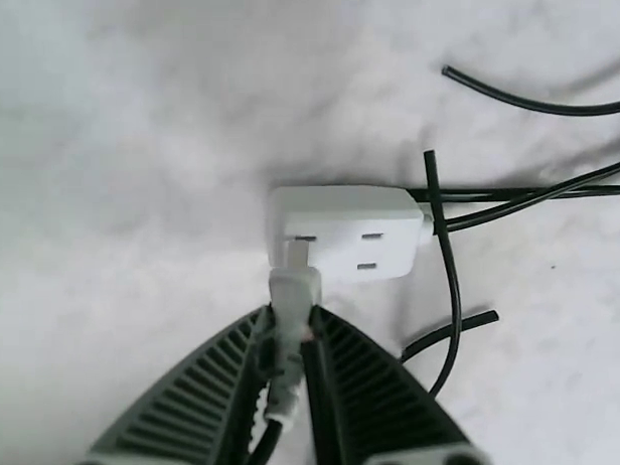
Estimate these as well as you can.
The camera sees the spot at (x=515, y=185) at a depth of 18.2cm.
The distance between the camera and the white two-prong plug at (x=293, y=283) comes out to 12.4cm.
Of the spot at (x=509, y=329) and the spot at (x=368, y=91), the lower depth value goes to the spot at (x=368, y=91).
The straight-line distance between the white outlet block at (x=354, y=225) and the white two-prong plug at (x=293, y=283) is 3.7cm.
